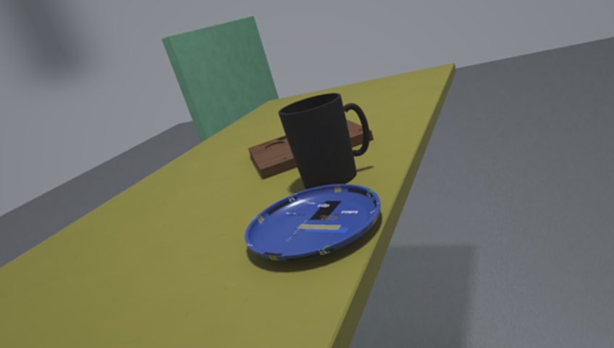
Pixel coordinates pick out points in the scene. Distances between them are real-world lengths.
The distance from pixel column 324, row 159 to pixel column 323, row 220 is 10.9 centimetres.
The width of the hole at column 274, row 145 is 4.2 centimetres.
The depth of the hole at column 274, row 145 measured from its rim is 0.4 centimetres.
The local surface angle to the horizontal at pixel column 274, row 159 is 0 degrees.
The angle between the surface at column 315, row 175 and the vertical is 3 degrees.
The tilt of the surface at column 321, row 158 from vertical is 3 degrees.
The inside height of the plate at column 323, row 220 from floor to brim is 1.4 centimetres.
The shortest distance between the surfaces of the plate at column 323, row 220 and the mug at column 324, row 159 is 2.6 centimetres.
